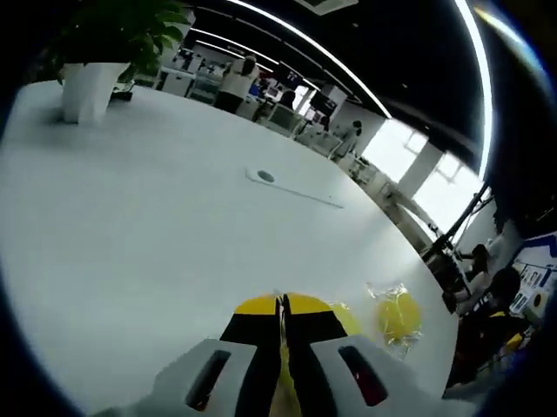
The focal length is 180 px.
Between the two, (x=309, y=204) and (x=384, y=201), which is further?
(x=384, y=201)

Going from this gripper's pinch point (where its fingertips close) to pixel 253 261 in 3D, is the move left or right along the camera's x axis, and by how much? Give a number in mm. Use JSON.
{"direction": "left", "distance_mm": 29}

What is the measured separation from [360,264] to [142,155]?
0.421 meters

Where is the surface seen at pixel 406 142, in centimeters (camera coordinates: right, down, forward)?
(358.6, -189.8, 415.8)

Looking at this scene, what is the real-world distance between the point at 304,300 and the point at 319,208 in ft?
1.093

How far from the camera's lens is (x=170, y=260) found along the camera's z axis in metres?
0.140

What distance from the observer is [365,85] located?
356.8 cm

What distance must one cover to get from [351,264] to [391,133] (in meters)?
5.848

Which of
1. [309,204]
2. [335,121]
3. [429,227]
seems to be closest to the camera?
[309,204]

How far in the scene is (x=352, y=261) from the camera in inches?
11.97

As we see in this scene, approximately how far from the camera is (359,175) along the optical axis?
4313 mm

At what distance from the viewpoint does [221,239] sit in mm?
196

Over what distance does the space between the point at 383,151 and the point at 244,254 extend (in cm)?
575.0

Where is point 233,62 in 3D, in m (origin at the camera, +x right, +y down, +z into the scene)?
(-0.662, -2.007, 1.857)

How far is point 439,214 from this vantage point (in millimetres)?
3258

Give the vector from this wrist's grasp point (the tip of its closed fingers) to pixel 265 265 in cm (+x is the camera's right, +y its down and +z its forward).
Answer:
(-1.7, 1.3, 7.6)

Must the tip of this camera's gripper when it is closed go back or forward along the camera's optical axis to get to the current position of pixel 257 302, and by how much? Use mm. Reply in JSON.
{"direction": "back", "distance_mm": 31}

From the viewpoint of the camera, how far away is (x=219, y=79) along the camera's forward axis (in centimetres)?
223.2

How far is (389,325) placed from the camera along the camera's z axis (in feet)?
0.598

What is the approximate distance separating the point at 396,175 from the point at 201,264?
17.688ft

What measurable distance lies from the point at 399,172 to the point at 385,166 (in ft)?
1.598

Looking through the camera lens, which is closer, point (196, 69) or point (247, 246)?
point (247, 246)

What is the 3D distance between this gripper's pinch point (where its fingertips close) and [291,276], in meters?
0.088

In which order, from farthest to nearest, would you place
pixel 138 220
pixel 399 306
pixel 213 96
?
1. pixel 213 96
2. pixel 399 306
3. pixel 138 220

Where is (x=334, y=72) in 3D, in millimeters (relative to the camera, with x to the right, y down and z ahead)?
(1599, -4156, 4309)

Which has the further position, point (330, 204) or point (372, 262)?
point (330, 204)

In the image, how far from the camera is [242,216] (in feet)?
0.807
